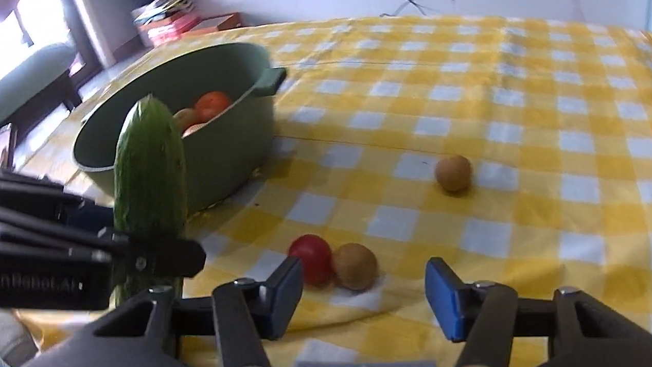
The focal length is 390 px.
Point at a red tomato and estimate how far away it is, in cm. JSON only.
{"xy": [311, 248], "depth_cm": 22.4}
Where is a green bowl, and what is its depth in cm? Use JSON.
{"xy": [222, 153], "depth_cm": 26.1}
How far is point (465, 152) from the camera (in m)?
0.298
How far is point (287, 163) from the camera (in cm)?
32.4
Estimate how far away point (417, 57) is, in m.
0.441
